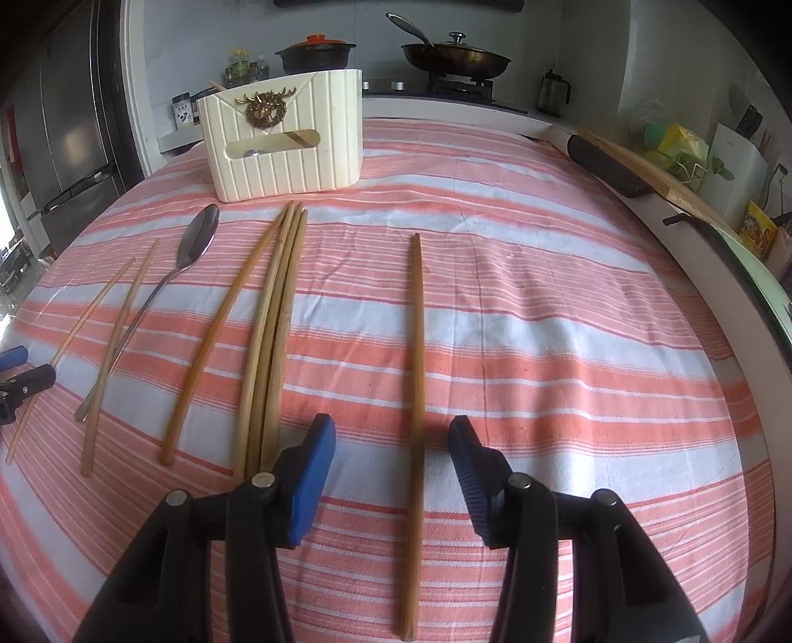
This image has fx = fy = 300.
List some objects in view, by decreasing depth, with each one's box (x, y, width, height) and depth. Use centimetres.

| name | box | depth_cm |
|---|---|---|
| gas stove | [363, 73, 165, 41] | 61.6 |
| white knife block | [198, 69, 165, 133] | 22.9 |
| metal spoon | [74, 204, 146, 218] | 19.4 |
| wooden chopstick | [260, 210, 47, 261] | 11.2 |
| wooden chopstick | [400, 233, 25, 408] | 8.1 |

